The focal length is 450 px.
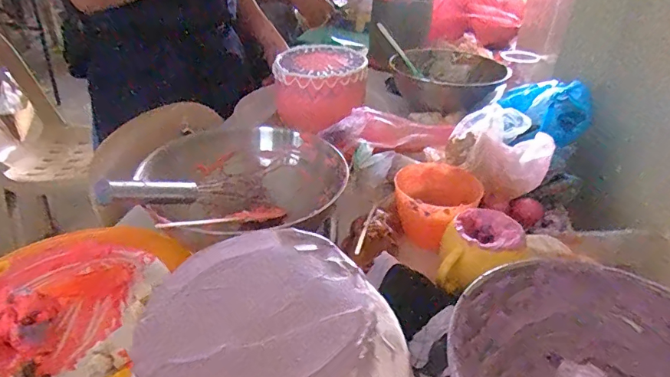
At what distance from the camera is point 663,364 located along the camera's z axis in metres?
0.38

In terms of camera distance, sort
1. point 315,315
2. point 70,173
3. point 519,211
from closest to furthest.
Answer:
point 315,315 → point 519,211 → point 70,173

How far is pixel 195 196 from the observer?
518 mm

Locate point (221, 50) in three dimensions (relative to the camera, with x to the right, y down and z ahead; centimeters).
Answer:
(-25.8, -31.1, 101.5)

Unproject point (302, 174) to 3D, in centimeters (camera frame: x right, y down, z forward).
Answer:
(-4.4, -1.9, 60.7)

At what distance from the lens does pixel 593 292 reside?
1.350 ft

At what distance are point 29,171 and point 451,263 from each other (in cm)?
135.9

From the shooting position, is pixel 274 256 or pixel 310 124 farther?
pixel 310 124

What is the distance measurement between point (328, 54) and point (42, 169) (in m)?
1.02

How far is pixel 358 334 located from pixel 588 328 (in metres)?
0.27

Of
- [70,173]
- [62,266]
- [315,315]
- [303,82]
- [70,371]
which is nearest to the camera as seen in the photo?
[315,315]

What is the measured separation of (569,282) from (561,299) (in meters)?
0.02

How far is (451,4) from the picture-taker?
1.62 metres

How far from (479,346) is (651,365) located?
0.489ft

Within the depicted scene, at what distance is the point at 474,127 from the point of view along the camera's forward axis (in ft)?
2.10

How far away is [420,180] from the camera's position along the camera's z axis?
605 mm

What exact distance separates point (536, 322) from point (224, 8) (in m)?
0.82

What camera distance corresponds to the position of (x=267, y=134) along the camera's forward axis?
0.60 meters

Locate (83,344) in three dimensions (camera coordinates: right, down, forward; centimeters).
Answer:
(-22.8, 14.1, 40.6)

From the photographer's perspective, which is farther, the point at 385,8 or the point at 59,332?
the point at 385,8

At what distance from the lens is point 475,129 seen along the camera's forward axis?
64.0 cm

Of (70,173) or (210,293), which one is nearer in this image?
(210,293)

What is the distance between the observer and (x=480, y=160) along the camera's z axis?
23.19 inches
